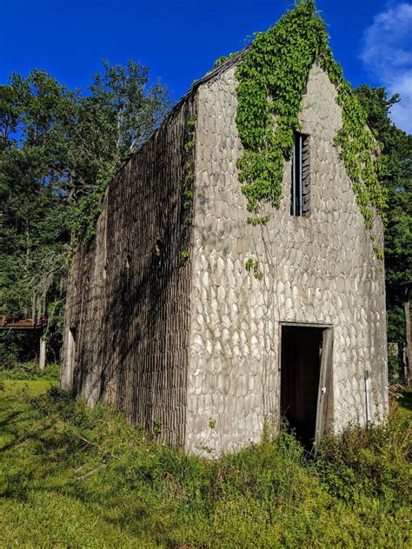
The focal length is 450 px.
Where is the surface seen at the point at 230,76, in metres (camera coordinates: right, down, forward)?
(0.42, -3.39, 7.76)

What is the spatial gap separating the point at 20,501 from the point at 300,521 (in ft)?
10.9

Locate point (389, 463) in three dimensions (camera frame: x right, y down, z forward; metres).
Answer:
(2.35, 2.42, 5.81)

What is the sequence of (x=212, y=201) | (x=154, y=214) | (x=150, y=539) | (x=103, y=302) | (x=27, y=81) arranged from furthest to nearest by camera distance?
(x=27, y=81) > (x=103, y=302) > (x=154, y=214) > (x=212, y=201) > (x=150, y=539)

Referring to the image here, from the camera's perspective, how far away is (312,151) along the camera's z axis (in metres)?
8.51

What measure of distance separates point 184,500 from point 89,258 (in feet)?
28.3

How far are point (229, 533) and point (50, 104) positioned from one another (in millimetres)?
36038

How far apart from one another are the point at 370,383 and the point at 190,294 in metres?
3.97

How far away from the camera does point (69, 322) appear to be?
563 inches

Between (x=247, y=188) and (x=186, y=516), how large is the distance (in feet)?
16.2

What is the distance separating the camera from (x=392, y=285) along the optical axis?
71.0 feet

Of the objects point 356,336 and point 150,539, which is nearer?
point 150,539

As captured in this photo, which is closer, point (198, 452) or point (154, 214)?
point (198, 452)

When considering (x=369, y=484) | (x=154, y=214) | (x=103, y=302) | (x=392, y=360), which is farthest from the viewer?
(x=392, y=360)

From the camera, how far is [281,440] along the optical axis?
7070mm

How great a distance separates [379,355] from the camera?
862 centimetres

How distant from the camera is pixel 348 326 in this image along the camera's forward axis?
27.2 ft

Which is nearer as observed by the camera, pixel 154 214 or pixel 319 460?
pixel 319 460

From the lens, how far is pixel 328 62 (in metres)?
8.88

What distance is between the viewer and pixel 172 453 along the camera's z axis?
631 centimetres

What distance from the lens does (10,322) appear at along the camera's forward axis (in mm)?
23094

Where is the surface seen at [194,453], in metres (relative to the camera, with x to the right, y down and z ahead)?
(-0.17, 2.57, 6.51)

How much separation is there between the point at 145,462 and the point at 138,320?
117 inches
